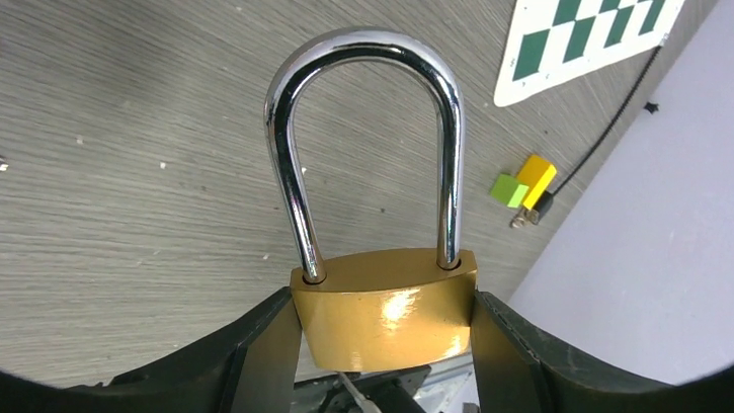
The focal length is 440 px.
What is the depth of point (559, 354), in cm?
8.7
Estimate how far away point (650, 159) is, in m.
0.65
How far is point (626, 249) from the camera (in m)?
0.66
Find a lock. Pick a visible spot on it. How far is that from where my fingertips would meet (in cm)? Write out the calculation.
Where the fingertips would meet: pixel (381, 298), depth ~ 14.9 cm
Lock: pixel (383, 301), depth ~ 13.6 cm
Ahead = object depth - fingertip depth = 13.6 - 14.9 = -1.3 cm
Right of the fingertips ~ 0.1 cm
Down from the fingertips ~ -0.1 cm
Total distance = sqrt(ahead**2 + right**2 + down**2) = sqrt((-1.3)**2 + 0.1**2 + (-0.1)**2) = 1.3 cm
